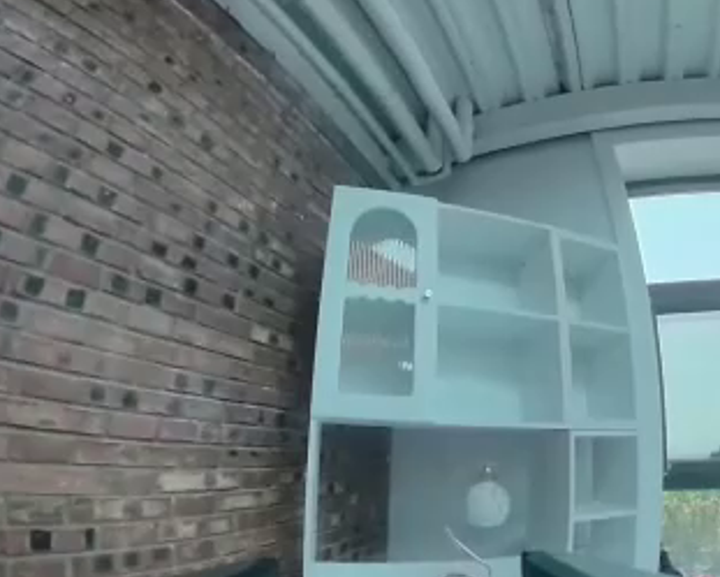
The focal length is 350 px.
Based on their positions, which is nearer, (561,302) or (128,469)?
(128,469)

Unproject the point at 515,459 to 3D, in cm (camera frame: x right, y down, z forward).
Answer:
(55.0, 58.9, 105.1)

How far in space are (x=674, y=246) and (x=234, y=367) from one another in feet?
6.58

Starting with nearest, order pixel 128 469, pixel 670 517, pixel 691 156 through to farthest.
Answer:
pixel 128 469
pixel 670 517
pixel 691 156

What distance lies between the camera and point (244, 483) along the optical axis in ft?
2.67

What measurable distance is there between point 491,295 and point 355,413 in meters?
0.70

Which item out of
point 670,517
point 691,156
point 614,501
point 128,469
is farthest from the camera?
point 691,156

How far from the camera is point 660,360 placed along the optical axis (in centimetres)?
124.9

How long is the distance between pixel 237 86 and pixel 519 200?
125.9cm

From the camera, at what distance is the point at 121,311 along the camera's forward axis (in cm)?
68.0

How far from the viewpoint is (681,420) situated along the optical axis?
3.609 ft

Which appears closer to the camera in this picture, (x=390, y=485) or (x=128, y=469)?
(x=128, y=469)

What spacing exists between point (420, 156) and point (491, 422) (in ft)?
4.11

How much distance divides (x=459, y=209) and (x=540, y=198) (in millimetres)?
772

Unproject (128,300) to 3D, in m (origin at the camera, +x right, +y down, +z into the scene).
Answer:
(-0.496, 0.004, 0.699)

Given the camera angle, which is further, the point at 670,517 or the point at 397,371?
the point at 670,517

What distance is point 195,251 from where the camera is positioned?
0.87 meters

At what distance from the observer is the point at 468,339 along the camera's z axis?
3.609ft

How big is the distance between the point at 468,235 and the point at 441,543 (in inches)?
47.71

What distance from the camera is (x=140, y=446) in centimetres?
63.2

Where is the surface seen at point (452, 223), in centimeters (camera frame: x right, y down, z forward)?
(28.2, -20.8, 108.3)

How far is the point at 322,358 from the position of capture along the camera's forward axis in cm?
80.4

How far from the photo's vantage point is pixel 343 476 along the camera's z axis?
114.1cm
